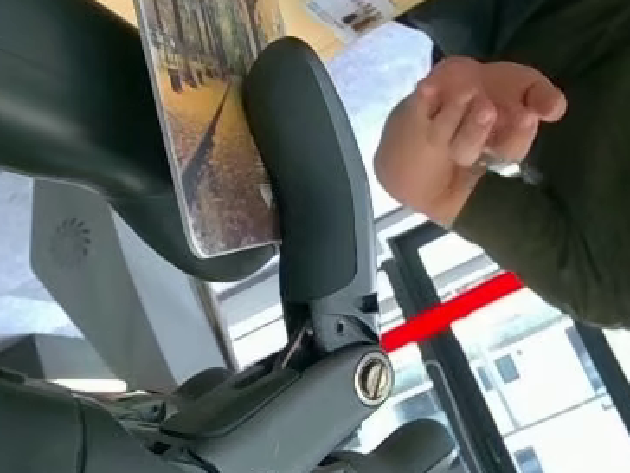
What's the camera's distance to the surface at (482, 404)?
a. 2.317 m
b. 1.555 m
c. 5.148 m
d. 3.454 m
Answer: d.
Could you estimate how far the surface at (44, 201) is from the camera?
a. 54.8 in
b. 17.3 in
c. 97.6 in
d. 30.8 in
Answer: a.
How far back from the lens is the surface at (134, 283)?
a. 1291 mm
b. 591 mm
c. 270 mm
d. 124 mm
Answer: a.
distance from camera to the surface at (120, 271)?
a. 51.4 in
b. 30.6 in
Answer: a.
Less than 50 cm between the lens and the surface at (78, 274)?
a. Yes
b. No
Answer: b.
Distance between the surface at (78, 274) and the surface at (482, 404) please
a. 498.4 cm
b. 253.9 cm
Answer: b.
